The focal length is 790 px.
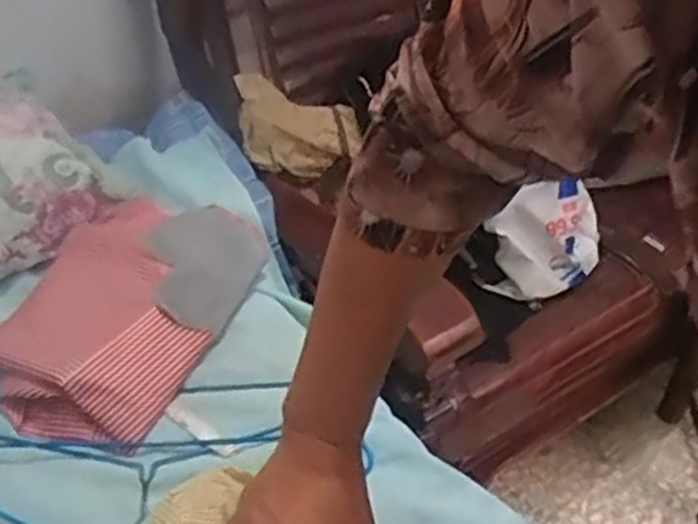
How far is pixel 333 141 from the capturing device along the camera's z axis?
1302 millimetres

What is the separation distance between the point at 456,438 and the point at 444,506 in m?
0.464

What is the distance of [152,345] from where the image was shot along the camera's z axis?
82.2 centimetres

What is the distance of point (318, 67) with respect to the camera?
1.430 m

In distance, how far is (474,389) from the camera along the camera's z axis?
117.7 centimetres

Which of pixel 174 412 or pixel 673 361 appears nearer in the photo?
pixel 174 412

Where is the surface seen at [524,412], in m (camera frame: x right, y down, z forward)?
(0.276, 0.237, 1.261)

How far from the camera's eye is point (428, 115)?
42.4cm

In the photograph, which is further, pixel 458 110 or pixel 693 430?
pixel 693 430

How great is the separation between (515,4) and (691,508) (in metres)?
1.279

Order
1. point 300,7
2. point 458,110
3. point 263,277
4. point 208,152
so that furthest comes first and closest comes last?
point 300,7, point 208,152, point 263,277, point 458,110

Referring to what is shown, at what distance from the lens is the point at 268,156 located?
4.031ft

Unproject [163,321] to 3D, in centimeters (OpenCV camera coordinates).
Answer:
(-20.0, 6.4, 84.5)

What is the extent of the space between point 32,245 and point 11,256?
27 millimetres

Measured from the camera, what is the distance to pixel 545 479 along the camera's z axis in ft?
4.699

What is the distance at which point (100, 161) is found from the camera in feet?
3.581

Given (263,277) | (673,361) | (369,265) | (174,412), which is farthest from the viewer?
(673,361)

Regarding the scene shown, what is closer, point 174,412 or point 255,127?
point 174,412

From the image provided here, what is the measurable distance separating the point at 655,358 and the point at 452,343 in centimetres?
64.5

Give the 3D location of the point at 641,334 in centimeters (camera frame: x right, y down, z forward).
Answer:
(49.2, 12.2, 135.8)

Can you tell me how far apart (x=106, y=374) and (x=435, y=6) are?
53.0 centimetres

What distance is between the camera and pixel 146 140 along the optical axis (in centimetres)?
117.2

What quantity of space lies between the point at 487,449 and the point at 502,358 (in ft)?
0.475
